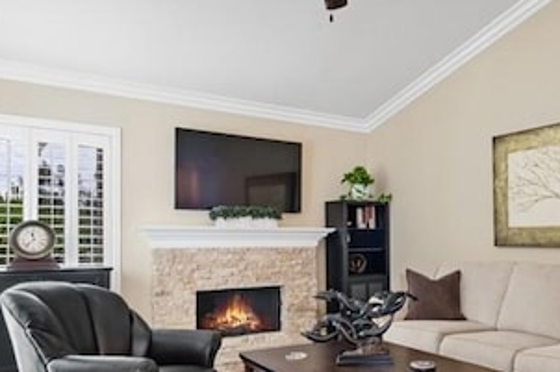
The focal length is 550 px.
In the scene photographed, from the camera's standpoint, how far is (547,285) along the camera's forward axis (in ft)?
11.3

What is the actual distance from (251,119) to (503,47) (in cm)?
239

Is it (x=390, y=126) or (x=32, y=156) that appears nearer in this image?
(x=32, y=156)

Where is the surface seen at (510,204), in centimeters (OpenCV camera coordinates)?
(181, 14, 411)

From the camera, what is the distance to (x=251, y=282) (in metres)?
5.11

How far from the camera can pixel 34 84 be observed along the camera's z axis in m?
4.79

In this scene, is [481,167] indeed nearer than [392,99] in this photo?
Yes

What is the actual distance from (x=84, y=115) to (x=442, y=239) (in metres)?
3.15

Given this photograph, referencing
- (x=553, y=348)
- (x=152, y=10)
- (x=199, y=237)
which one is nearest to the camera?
(x=553, y=348)

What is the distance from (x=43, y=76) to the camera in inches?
189

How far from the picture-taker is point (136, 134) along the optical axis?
199 inches

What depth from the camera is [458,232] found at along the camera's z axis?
4669 mm

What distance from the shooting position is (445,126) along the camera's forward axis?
16.1 feet

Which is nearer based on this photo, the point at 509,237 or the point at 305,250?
the point at 509,237

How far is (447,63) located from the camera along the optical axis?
15.9 ft

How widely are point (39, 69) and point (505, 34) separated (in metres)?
3.59

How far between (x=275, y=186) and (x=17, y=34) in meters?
2.28

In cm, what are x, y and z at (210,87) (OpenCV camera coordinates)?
(-55, -82, 515)

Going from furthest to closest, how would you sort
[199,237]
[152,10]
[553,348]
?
[199,237] → [152,10] → [553,348]

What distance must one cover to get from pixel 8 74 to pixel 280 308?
2815 millimetres

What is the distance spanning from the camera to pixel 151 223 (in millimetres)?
5009

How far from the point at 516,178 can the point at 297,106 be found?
2313 mm

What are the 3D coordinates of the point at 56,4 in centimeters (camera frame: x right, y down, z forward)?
(-134, -110, 399)
